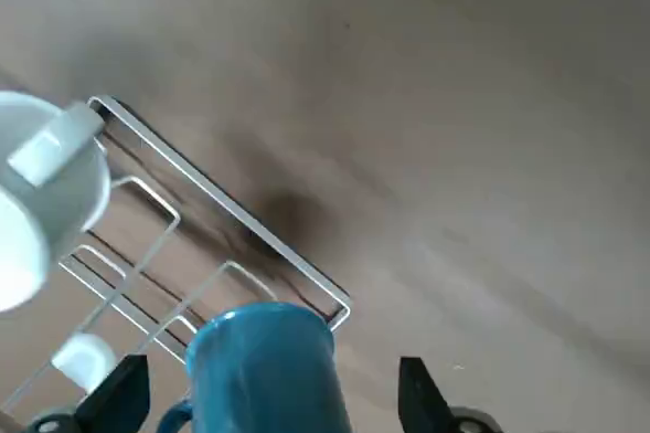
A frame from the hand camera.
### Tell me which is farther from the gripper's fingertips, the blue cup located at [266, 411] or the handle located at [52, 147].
the handle

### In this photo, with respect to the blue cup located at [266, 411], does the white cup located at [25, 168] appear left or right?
left

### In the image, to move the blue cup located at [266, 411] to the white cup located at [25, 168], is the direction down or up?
up

